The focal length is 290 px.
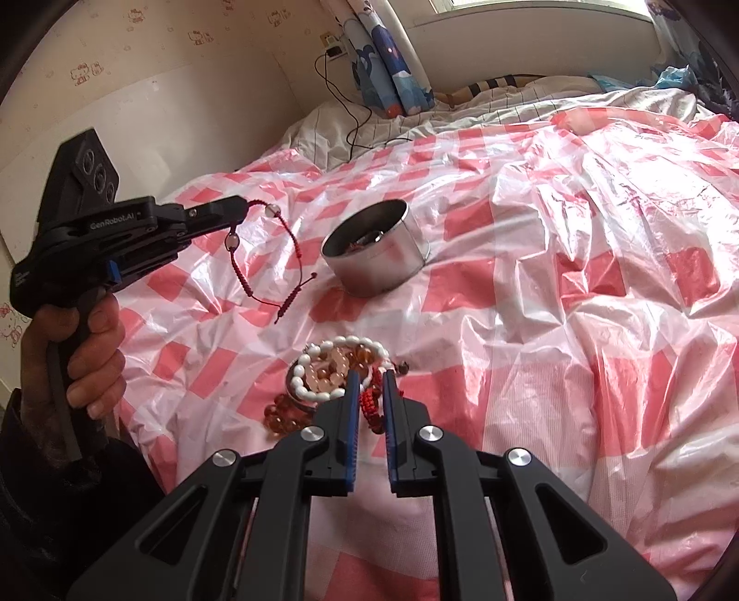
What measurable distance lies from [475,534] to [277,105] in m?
1.34

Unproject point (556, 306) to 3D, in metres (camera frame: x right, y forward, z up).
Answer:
(0.117, 0.152, 0.002)

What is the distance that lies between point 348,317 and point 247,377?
9.8cm

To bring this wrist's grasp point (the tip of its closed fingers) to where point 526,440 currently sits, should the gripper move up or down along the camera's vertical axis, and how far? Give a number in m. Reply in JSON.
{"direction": "down", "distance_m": 0.019}

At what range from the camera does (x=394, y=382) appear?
0.353 feet

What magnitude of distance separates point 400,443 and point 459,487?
0.02 metres

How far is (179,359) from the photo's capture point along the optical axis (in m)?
0.28

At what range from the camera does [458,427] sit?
0.12m

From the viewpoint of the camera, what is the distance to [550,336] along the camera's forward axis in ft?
0.44

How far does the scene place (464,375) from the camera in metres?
0.14

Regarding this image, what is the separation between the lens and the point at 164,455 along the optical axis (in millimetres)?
173

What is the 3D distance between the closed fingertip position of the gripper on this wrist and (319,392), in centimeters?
5.3

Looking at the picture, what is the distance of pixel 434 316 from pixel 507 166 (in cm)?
27.0

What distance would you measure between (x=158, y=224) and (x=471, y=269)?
0.704 ft

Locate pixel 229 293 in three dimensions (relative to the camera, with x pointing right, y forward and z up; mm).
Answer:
(-211, 387, 25)

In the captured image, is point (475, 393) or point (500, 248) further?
point (500, 248)

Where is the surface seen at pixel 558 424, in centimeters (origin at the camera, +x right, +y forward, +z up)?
(8.1, 9.6, -4.9)

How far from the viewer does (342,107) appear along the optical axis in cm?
79.9

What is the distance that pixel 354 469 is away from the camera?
0.229 ft

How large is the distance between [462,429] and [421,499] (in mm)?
37

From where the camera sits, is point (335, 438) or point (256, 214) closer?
point (335, 438)

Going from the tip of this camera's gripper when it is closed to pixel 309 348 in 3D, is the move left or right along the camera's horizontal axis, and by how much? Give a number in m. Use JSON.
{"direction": "left", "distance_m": 0.046}

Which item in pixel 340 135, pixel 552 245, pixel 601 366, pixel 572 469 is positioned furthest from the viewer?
pixel 340 135

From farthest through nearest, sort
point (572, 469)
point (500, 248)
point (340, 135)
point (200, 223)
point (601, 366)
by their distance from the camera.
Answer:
point (340, 135)
point (500, 248)
point (200, 223)
point (601, 366)
point (572, 469)

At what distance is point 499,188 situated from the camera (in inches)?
10.58

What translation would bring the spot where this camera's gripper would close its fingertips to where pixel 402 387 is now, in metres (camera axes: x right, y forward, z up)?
(0.017, 0.028, -0.007)
